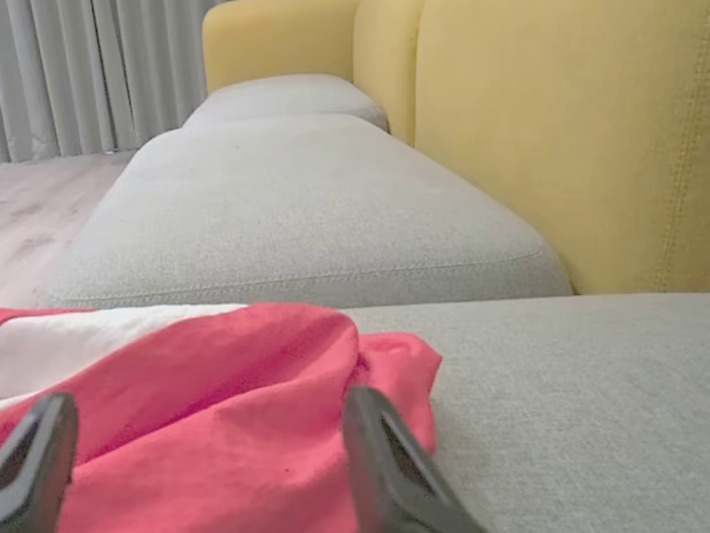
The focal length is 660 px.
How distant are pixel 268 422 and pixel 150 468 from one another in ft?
0.149

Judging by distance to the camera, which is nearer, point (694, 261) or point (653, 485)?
point (653, 485)

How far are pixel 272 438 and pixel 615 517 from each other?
0.458 feet

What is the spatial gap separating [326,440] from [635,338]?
26.0 cm

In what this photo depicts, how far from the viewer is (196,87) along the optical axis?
367.3 centimetres

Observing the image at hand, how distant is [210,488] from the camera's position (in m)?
0.184

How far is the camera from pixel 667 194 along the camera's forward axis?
2.104 feet

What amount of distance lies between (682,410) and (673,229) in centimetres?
34.1

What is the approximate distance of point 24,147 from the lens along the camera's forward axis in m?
3.645

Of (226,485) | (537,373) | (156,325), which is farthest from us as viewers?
(537,373)

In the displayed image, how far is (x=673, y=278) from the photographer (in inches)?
25.72

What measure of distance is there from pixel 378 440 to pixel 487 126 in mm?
1039

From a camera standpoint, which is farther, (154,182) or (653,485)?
(154,182)

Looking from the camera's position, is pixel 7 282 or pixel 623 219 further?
pixel 7 282

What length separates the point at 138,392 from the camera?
20.8cm

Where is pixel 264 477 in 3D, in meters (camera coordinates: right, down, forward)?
(-0.026, 0.063, 0.191)

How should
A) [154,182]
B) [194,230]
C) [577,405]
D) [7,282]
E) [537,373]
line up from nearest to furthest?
[577,405]
[537,373]
[194,230]
[154,182]
[7,282]

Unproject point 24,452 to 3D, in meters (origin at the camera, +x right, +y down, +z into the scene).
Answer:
(-0.047, 0.026, 0.085)

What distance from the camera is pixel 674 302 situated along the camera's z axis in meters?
0.495

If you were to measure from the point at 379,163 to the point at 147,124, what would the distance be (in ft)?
9.918

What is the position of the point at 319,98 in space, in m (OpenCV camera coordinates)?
(-0.114, -0.494, 2.056)

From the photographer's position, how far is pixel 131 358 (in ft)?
0.688

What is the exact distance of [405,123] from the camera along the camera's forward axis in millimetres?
1794
